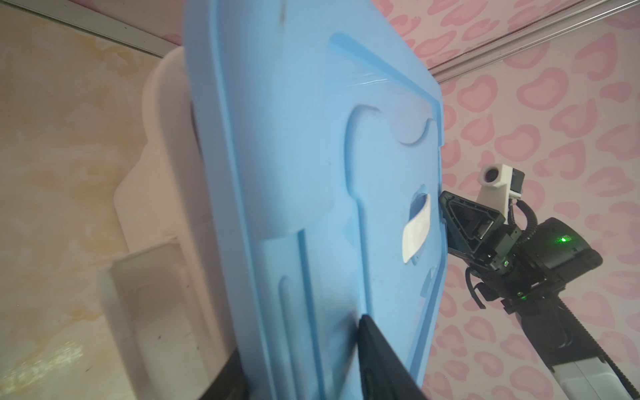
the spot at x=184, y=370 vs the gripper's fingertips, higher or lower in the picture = lower
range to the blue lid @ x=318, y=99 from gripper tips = 8.3 cm
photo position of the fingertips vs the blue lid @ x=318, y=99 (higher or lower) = lower
